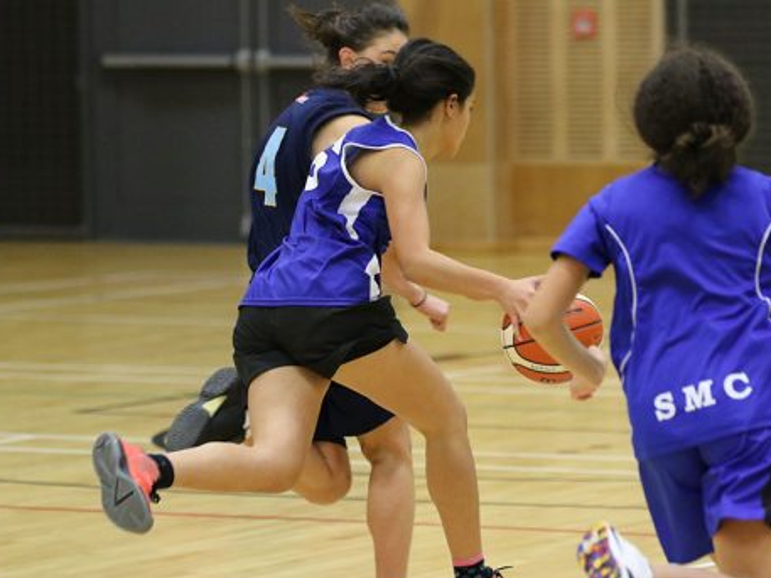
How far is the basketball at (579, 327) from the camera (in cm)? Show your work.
Endpoints: (500, 338), (603, 338)
Actual size ≈ 25.8 cm
Size in the image = 603 − 500 = 103 px
Focal length ≈ 3730 px
Distance from the camera = focal length × actual size ÷ size in the image = 3730 × 25.8 ÷ 103 = 934.3 cm
